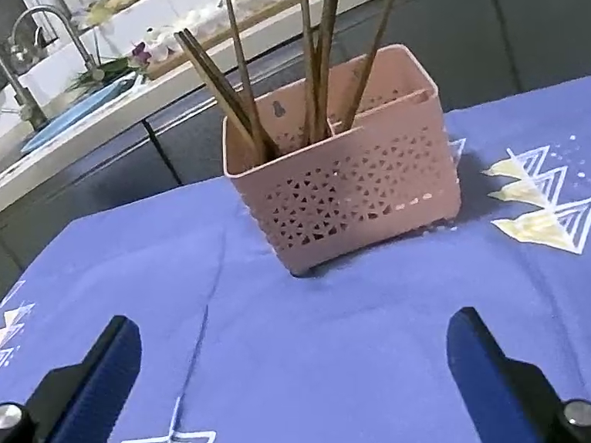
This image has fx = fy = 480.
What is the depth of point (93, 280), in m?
0.521
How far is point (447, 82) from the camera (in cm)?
92.7
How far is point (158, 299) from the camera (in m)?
0.435
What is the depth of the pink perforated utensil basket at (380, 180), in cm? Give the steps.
Actual size ≈ 15.3 cm
Edges: (241, 196), (443, 123)
Apparent size = √((443 − 241)² + (196 − 123)²) = 215 px
Distance from the camera = focal length × actual size ÷ apparent size = 480 × 15.3 ÷ 215 = 34.2 cm
